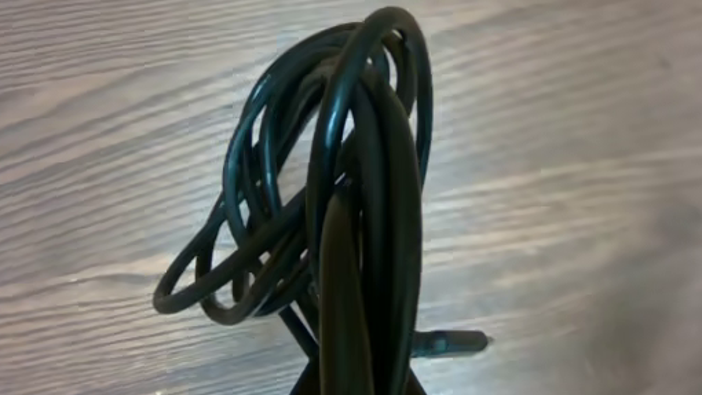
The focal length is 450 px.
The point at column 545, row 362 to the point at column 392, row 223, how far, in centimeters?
I'd say 28.6 centimeters.
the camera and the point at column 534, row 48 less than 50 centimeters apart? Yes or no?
yes
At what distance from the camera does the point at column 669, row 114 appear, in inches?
12.7 inches, roughly.
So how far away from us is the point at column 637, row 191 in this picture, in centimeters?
31.6 centimeters.
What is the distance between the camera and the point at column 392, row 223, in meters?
0.073 meters or so.
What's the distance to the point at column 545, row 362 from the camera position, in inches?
It's about 12.0 inches away.
